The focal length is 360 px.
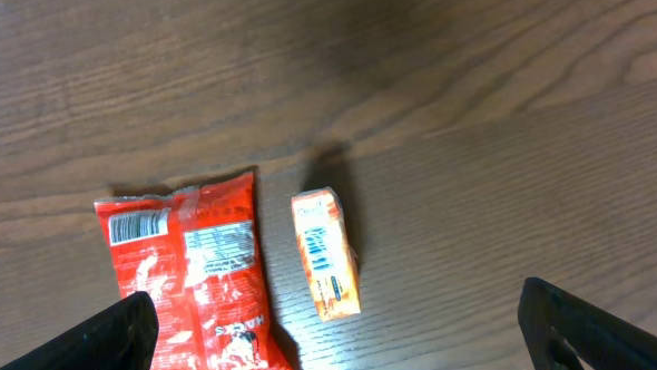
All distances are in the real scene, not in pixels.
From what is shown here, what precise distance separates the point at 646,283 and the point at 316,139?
0.255 metres

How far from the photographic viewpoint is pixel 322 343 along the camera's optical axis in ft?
0.858

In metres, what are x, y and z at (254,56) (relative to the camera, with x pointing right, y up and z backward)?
(-0.053, 0.093, -0.261)

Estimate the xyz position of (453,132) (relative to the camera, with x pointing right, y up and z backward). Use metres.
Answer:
(0.089, 0.038, -0.257)

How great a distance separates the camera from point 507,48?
0.838 ft

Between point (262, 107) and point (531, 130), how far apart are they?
19.3 cm

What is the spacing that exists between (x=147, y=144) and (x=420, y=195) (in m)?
0.202

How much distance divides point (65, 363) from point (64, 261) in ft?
0.827

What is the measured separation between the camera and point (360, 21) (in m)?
0.259

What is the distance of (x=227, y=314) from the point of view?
23.5cm

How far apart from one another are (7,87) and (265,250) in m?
0.228

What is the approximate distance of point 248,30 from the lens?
0.261 meters

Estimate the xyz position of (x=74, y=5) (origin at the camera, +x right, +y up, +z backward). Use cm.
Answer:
(-18.8, 13.3, -26.5)

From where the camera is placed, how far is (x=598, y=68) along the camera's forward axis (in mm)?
253

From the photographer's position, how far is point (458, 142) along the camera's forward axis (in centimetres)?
25.7

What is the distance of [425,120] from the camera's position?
257 mm

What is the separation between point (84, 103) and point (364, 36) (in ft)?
0.696

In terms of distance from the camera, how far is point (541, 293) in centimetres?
8.6
